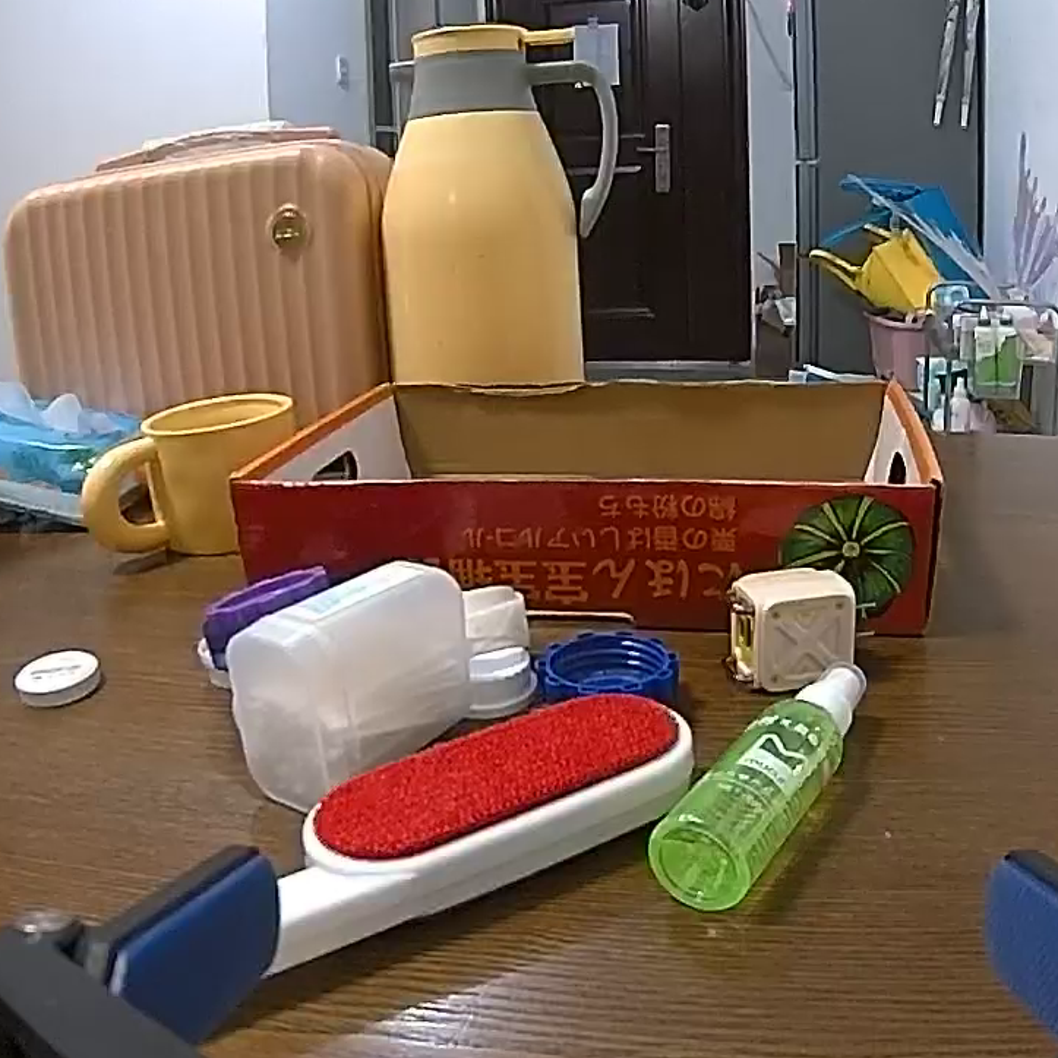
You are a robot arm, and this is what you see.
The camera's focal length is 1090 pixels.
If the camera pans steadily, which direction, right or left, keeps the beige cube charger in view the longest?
right
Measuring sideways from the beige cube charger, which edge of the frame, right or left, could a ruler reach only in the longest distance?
left
